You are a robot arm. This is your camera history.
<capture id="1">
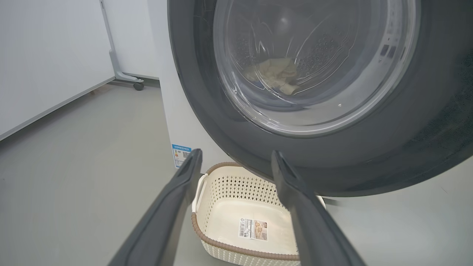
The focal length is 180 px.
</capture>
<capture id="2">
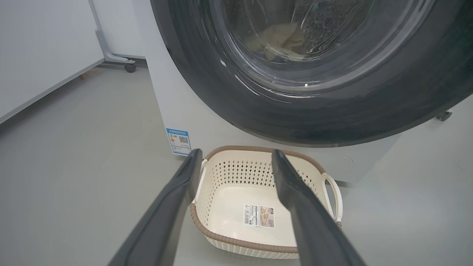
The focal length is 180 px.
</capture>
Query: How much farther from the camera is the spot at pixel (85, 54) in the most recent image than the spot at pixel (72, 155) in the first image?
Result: 9.3 inches
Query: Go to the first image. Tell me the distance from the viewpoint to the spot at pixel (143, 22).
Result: roughly 36.2 inches
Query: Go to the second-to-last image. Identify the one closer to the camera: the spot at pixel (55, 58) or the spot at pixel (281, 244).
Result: the spot at pixel (281, 244)
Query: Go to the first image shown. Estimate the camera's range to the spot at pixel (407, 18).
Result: roughly 10.9 inches
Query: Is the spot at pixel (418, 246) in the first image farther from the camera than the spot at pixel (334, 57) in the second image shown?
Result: yes
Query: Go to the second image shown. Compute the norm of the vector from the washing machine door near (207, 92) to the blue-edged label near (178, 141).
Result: roughly 9.1 inches
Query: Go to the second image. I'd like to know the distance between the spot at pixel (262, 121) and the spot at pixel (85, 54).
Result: roughly 43.2 inches
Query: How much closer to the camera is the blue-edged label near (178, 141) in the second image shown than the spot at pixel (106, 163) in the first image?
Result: 5.4 inches
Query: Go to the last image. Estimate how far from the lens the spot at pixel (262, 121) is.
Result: roughly 15.2 inches
